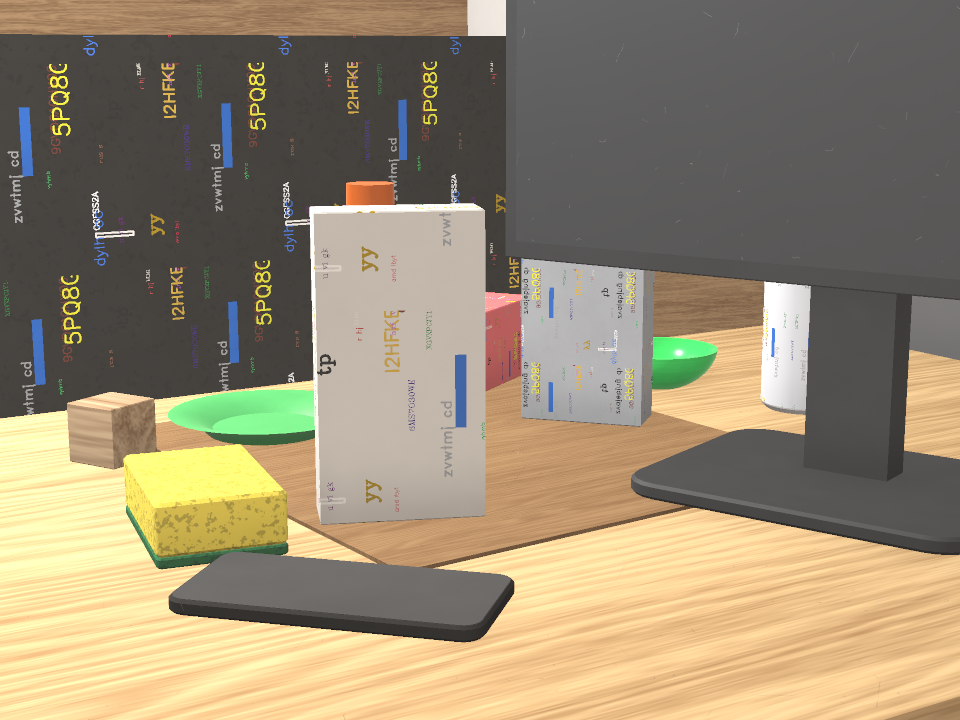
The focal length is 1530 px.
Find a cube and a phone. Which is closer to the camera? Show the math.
Cube: pixel (110, 429), depth ≈ 100.5 cm
Phone: pixel (346, 596), depth ≈ 75.0 cm
Compare the depths: 75.0 < 100.5
Answer: phone
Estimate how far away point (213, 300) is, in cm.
152.6
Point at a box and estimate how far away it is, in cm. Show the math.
Pixel: (399, 361)
Endpoints: (397, 205), (402, 520)
Size in the image = √((402 - 397)² + (520 - 205)²) = 315 px
Real size ≈ 18.2 cm
Distance = focal length × real size / size in the image = 1530 × 18.2 / 315 = 88.4 cm
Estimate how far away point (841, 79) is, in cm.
90.0
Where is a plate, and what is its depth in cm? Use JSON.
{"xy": [251, 416], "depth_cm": 113.0}
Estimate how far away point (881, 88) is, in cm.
88.6
